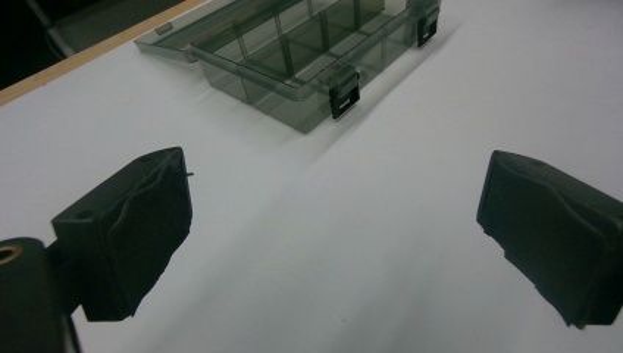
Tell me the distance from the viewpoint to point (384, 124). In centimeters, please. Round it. about 23 centimeters
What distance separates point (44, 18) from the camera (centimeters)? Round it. about 128 centimeters
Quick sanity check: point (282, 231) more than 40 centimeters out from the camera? no
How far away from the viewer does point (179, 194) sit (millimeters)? about 87 millimeters
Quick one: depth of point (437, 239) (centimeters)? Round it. about 17 centimeters
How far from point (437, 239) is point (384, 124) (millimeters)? about 96 millimeters
